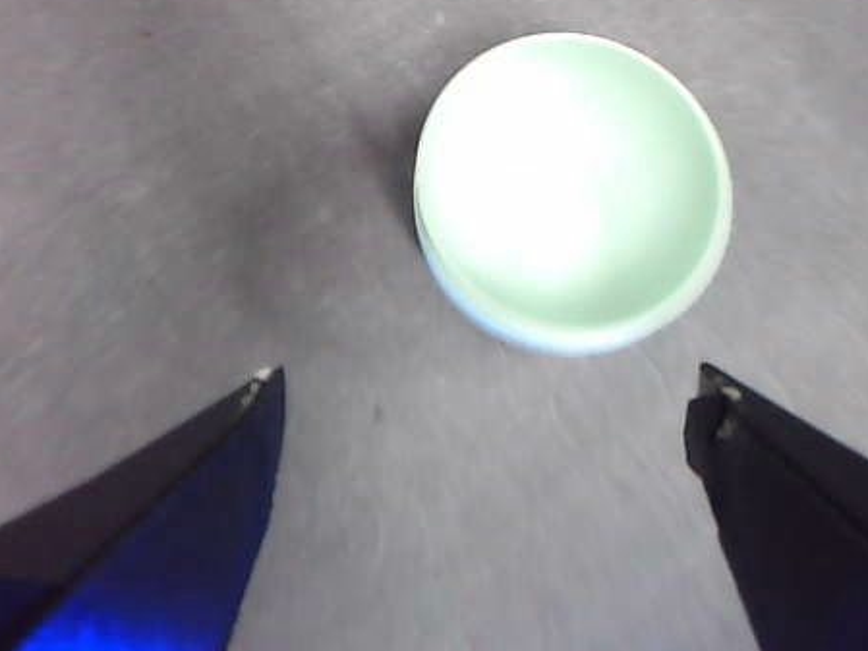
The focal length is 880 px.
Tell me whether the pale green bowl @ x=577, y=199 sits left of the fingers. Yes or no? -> no
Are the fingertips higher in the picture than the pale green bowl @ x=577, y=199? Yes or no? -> no
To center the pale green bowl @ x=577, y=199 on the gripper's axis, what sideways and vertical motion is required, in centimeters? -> right by 4.6 centimeters / down by 8.0 centimeters
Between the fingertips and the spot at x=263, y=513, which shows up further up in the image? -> the fingertips
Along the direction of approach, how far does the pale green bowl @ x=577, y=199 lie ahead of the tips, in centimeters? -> approximately 32.0 centimeters
